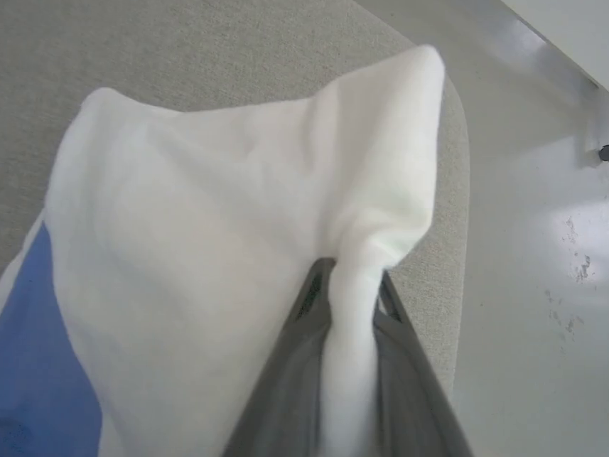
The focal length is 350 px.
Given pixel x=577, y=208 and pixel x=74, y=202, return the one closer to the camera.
Pixel x=74, y=202.
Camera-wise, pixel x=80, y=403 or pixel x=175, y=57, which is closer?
Pixel x=80, y=403.
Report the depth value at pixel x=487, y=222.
Approx. 0.802 meters.
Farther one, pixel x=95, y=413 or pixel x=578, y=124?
Pixel x=578, y=124.
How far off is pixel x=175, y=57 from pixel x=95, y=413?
Approx. 0.173 meters.
